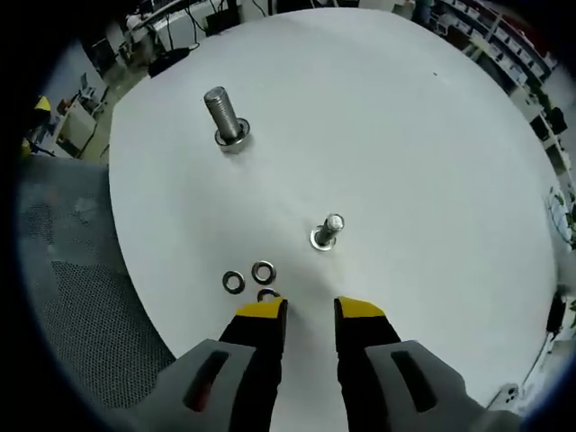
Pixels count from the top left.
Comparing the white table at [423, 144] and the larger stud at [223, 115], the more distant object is the white table.
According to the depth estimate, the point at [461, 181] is 168mm from the camera.
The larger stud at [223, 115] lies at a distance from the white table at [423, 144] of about 211mm.
